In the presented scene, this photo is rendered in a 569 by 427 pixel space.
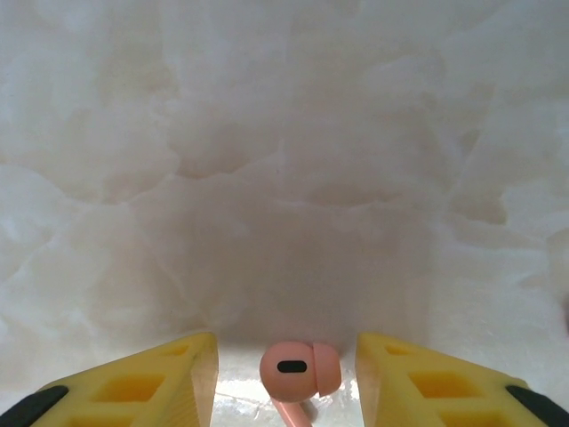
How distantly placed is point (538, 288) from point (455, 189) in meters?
0.04

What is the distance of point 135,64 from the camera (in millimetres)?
93

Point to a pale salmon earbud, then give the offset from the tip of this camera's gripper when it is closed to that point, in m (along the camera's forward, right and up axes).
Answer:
(300, 368), offset (-0.005, 0.003, -0.003)

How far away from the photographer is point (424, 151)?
0.09m

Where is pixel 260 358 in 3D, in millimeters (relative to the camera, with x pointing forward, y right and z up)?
(102, -7, -41)

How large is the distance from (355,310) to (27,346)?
10.2 cm

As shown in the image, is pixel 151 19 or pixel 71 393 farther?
pixel 151 19

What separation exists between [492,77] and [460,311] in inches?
2.39

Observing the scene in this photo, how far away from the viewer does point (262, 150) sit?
0.09m

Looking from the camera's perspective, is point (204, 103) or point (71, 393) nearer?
point (71, 393)

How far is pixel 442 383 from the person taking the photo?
72mm

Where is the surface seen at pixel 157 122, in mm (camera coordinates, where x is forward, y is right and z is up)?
(94, -34, 26)

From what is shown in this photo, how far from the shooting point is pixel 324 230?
95 millimetres

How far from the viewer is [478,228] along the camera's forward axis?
9.1 cm

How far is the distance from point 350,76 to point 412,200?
0.117 ft

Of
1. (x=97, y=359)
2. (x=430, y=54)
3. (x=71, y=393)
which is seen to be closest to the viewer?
(x=71, y=393)

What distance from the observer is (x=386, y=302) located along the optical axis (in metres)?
0.10

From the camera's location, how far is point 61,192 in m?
0.10
